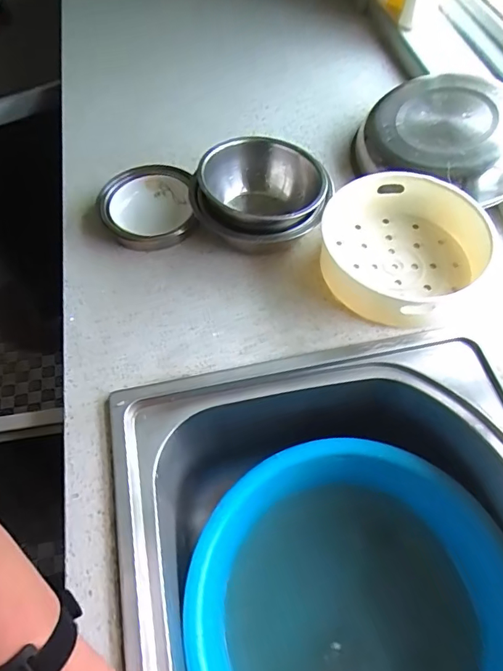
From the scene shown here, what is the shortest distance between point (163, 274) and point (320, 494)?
33.2 centimetres

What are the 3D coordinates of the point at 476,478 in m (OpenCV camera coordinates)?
(0.239, 0.152, 0.505)

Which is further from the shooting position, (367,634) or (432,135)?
(432,135)

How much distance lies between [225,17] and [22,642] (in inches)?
31.47

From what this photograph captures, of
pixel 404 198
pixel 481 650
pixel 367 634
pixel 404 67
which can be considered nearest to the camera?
pixel 481 650

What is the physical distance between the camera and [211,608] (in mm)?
485

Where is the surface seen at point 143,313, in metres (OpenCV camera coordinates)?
(-0.127, -0.026, 0.558)

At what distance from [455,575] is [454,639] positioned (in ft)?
0.195

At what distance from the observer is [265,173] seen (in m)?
0.626

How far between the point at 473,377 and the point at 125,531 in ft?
1.271

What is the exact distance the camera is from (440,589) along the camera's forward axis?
50.9 centimetres

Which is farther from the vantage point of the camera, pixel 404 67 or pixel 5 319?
pixel 5 319

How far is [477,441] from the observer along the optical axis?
49.4 centimetres

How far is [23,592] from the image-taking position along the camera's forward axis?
308mm

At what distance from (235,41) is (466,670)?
871 millimetres

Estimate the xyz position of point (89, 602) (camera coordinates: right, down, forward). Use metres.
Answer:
(-0.138, 0.228, 0.405)

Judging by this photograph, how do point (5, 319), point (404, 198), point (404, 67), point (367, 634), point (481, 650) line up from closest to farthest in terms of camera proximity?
1. point (481, 650)
2. point (367, 634)
3. point (404, 198)
4. point (404, 67)
5. point (5, 319)

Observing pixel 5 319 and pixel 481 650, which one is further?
pixel 5 319

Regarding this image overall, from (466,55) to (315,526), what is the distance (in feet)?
3.004

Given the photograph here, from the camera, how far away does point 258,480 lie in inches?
20.86

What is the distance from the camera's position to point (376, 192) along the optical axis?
0.609 metres

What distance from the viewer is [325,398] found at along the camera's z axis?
0.538m

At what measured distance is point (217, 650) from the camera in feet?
1.553
